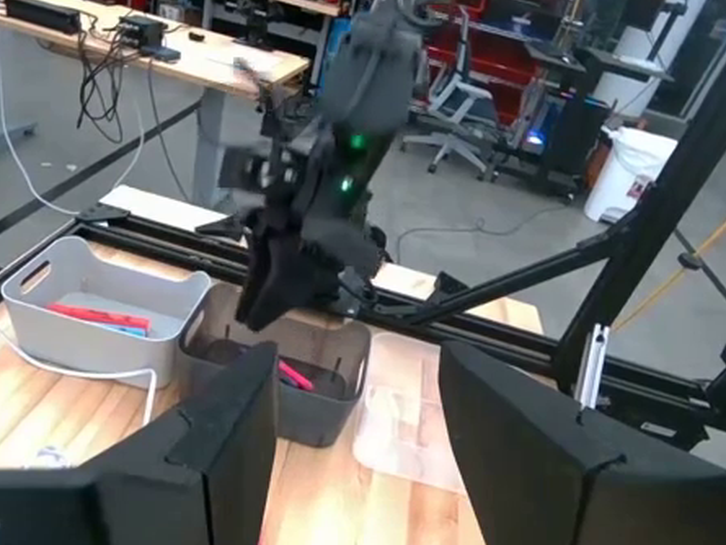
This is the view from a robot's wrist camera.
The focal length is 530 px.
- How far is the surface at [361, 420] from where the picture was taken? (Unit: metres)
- 0.608 metres
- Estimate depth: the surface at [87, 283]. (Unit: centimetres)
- 64.6 centimetres
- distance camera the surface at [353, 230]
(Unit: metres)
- 0.391 metres
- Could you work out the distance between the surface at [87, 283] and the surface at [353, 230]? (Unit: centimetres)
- 43.1 centimetres
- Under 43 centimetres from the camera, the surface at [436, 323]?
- nope
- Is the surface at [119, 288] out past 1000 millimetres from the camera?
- nope
